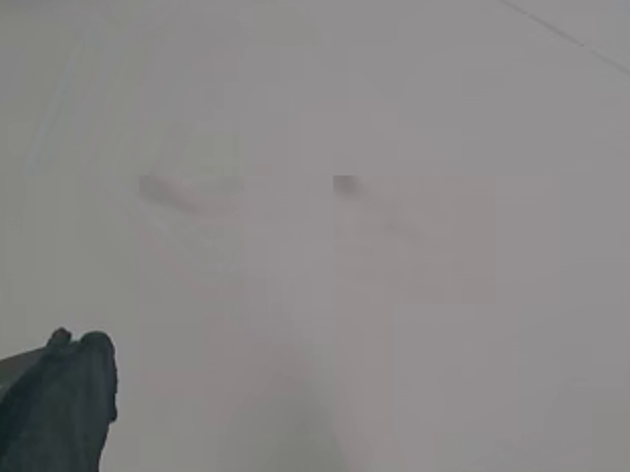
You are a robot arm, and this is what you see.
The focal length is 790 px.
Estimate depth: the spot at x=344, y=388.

16.6 cm

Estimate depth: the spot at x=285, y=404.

16.0 cm

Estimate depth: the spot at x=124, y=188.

19.6 cm

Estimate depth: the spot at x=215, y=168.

20.9 cm

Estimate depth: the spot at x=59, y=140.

20.3 cm

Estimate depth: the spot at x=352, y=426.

15.9 cm

